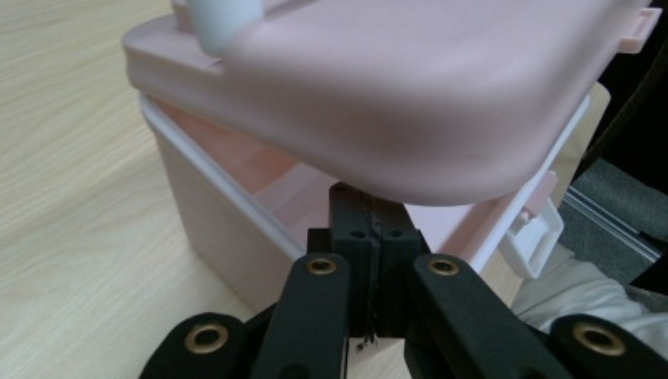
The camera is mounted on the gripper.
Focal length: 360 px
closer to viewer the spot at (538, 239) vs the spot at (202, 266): spot at (538, 239)
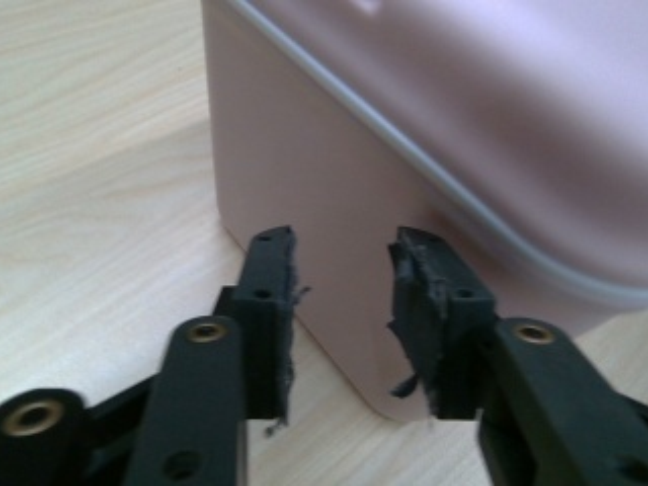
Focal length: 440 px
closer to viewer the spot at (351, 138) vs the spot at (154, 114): spot at (351, 138)
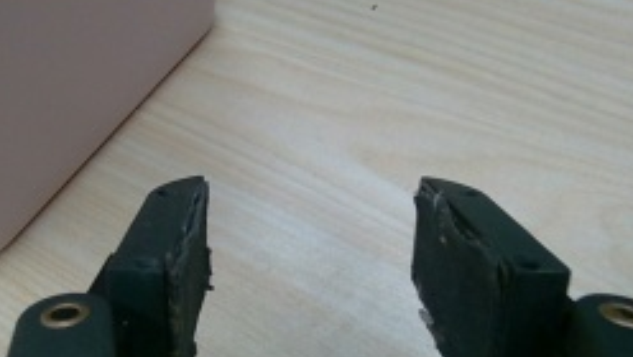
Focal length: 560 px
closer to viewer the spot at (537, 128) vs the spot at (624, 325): spot at (624, 325)
